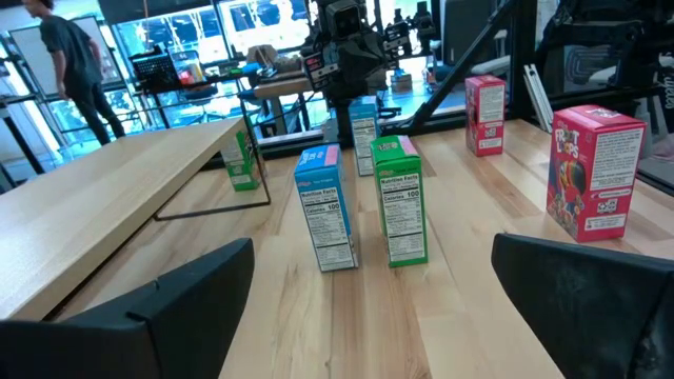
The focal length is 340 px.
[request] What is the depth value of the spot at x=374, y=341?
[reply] 0.309 m
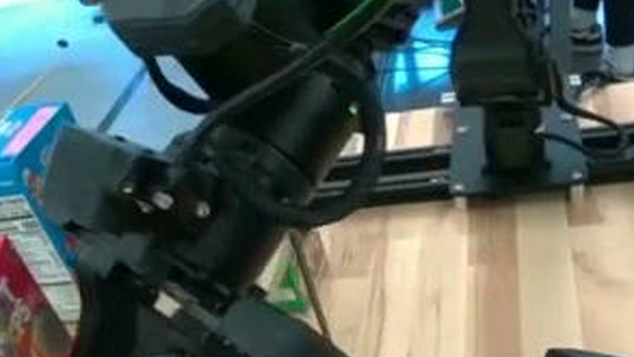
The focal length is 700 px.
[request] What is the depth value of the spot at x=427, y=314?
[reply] 0.614 m
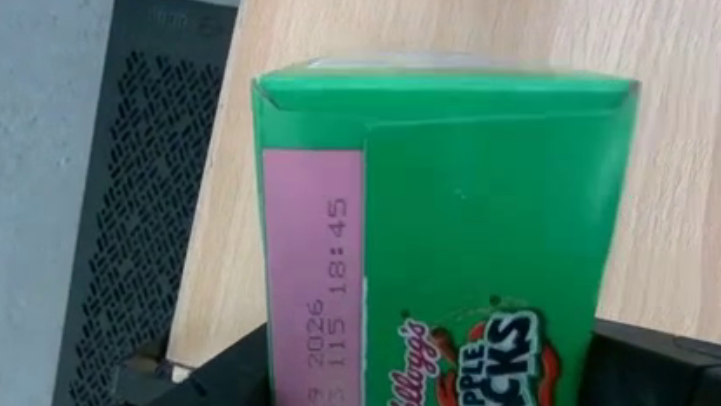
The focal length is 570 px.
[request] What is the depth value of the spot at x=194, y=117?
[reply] 0.757 m
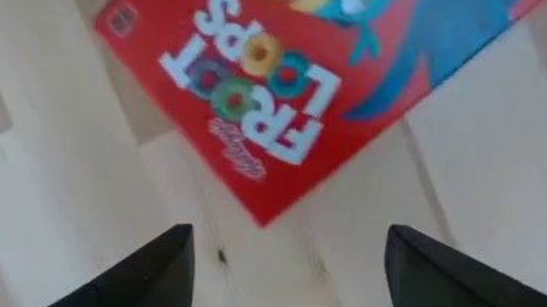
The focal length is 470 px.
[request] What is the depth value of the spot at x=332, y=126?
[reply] 0.121 m
